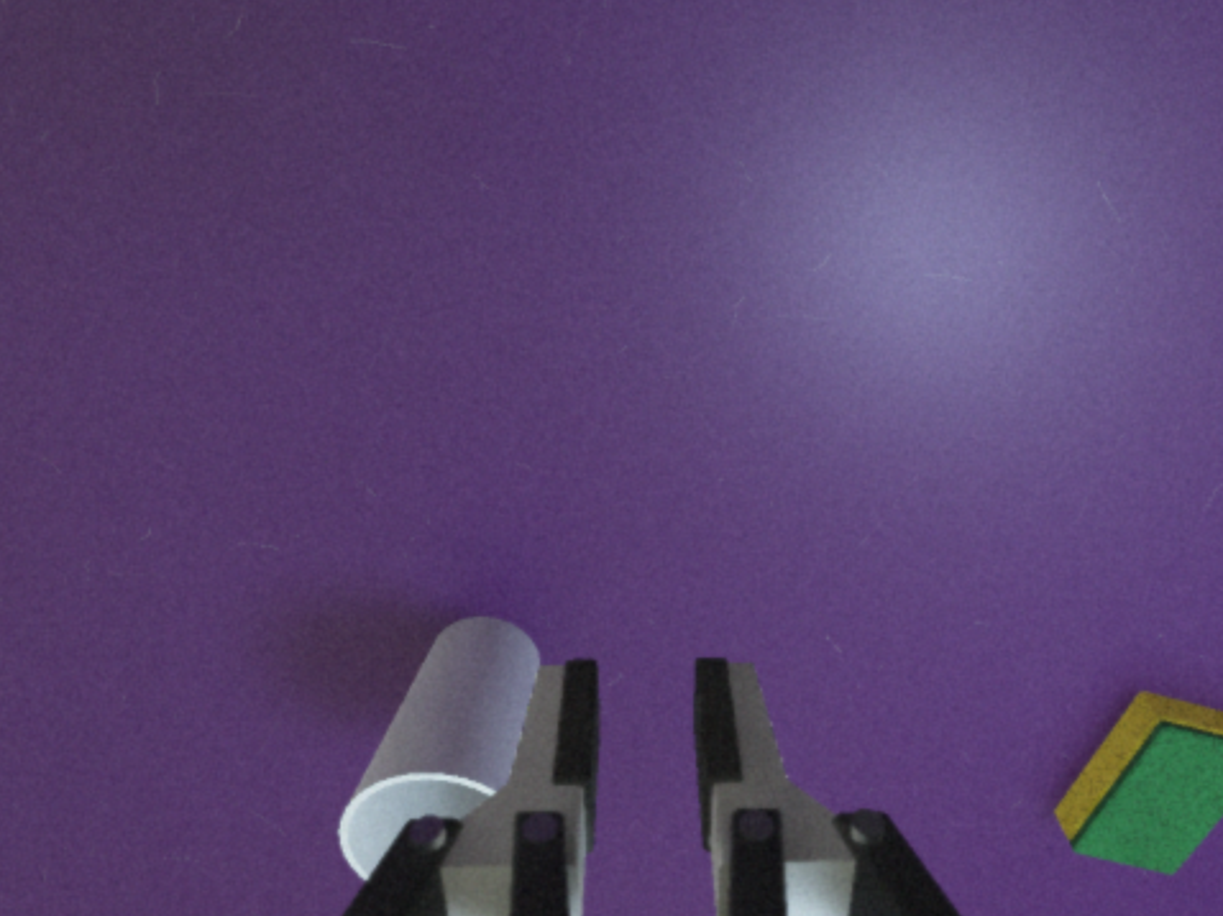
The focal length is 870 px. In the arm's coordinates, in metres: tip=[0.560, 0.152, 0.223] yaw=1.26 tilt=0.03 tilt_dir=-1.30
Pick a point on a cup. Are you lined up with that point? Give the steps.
Cup: at (446, 738)
Going straight down, the gripper lands at: (654, 300)
Error right in the picture ≈ -0.079 m
Error up in the picture ≈ -0.148 m
Picture right, in the arm's axes = (cos(yaw), sin(yaw)) = (cos(1.26), sin(1.26)) = (0.306, 0.952)
Picture up, in the arm's axes = (-sin(yaw), cos(yaw)) = (-0.952, 0.306)
Move = error right × picture right + error up × picture up = -0.079 × (0.306, 0.952) + (-0.148) × (-0.952, 0.306) = (0.117, -0.120) m
Goal = tip + move = (0.560, 0.152) + (0.117, -0.120) = (0.677, 0.032) m
Distance to move = √(0.117² + (-0.120)²) = 0.168 m
Lined up (within 0.02 m)? 0.168 ≥ 0.02, so no
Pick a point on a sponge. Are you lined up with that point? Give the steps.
Sponge: at (1160, 784)
Going straight down, the gripper lands at: (654, 300)
Error right in the picture ≈ 0.245 m
Error up in the picture ≈ -0.236 m
Picture right, in the arm's axes = (cos(yaw), sin(yaw)) = (cos(1.26), sin(1.26)) = (0.306, 0.952)
Picture up, in the arm's axes = (-sin(yaw), cos(yaw)) = (-0.952, 0.306)
Move = error right × picture right + error up × picture up = 0.245 × (0.306, 0.952) + (-0.236) × (-0.952, 0.306) = (0.300, 0.161) m
Goal = tip + move = (0.560, 0.152) + (0.300, 0.161) = (0.860, 0.313) m
Distance to move = √(0.300² + 0.161²) = 0.340 m
Lined up (within 0.02 m)? 0.340 ≥ 0.02, so no
